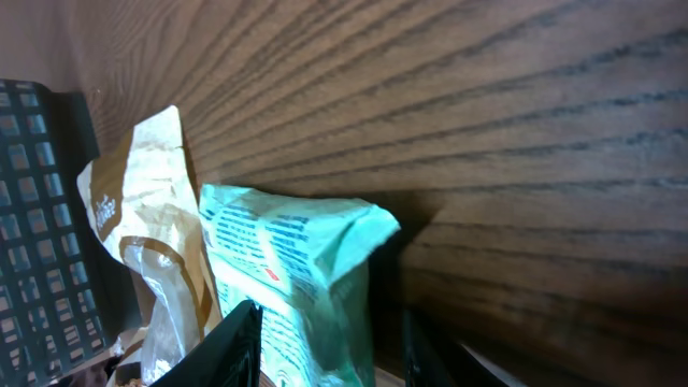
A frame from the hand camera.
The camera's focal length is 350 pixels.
In the pointing direction, the distance still to close between the jaws and the teal packet @ <290, 245> is 11 millimetres.
For alignment with the teal packet @ <290, 245>, the direction of travel is left.
To bring the jaws onto the teal packet @ <290, 245> vertically in the wrist view, the gripper should travel 17 millimetres up.
